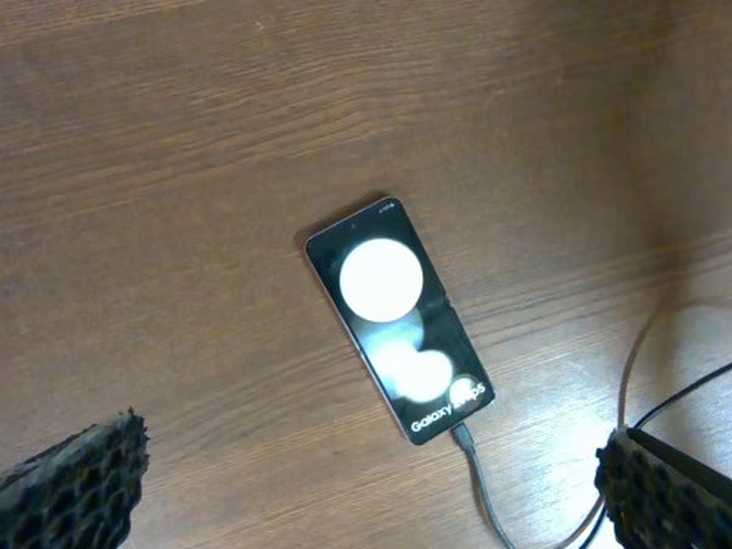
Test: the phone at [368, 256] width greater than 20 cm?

nope

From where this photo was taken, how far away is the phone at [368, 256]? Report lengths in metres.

0.328 m

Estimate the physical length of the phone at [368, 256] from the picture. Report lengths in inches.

6.4 in

